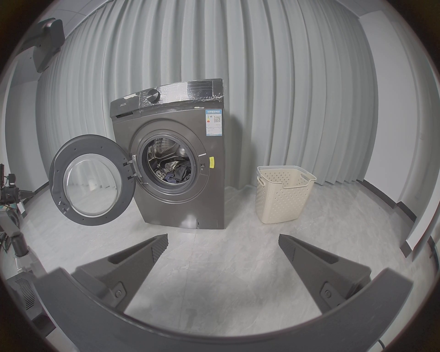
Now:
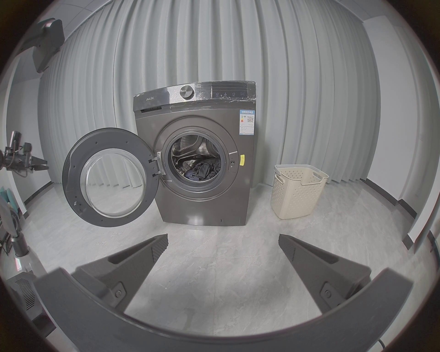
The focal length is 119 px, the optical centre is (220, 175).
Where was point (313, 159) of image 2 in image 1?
[304, 159]
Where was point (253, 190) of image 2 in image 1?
[240, 192]
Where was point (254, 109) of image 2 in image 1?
[220, 108]
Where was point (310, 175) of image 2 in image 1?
[297, 177]
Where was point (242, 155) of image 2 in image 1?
[211, 157]
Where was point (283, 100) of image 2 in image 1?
[269, 98]
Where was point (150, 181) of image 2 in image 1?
[125, 184]
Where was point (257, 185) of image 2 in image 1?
[244, 187]
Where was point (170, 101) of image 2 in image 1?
[140, 106]
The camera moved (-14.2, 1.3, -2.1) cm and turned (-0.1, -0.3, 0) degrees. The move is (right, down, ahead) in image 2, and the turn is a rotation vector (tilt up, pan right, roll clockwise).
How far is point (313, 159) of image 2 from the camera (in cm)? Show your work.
Same point in image 1: (304, 159)
Lens distortion: too large to triangulate
Estimated depth ≈ 112.1 cm
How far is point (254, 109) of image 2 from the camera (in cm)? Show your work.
Same point in image 1: (220, 108)
Lens distortion: too large to triangulate
Estimated depth ≈ 46.8 cm
